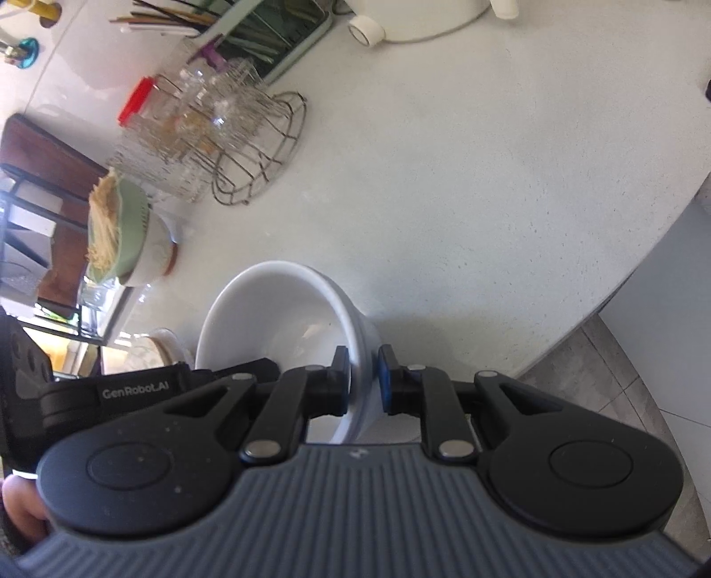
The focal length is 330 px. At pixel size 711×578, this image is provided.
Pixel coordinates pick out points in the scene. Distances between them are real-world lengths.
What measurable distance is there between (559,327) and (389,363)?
11.5 centimetres

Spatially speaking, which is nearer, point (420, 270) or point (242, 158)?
point (420, 270)

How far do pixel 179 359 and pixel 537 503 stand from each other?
13.02 inches

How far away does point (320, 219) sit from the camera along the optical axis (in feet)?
0.93

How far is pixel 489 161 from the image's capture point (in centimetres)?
21.2

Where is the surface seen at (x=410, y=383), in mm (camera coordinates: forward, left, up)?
(98, -16, -33)

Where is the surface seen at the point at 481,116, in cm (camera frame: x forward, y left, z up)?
(22.4, -9.5, 12.5)

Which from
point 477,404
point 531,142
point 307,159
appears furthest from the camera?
point 307,159

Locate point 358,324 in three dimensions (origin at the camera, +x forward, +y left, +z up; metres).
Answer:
(0.132, 0.001, -0.020)

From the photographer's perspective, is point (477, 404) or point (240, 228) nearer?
point (477, 404)

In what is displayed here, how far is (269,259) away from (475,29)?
1.041 ft

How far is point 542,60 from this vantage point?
0.670 ft

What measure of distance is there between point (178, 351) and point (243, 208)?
0.17 metres

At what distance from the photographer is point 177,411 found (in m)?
0.07

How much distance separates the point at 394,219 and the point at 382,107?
12.4 centimetres

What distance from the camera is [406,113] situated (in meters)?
0.27

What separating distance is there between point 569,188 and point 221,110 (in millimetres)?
304

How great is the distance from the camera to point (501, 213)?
199 millimetres

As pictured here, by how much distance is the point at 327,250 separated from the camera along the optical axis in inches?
10.59

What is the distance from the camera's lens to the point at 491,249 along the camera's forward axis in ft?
0.65

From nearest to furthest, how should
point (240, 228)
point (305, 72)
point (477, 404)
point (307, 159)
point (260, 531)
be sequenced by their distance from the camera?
point (260, 531)
point (477, 404)
point (307, 159)
point (240, 228)
point (305, 72)

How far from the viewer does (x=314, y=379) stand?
0.318 ft

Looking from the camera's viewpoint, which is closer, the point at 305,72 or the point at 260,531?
the point at 260,531
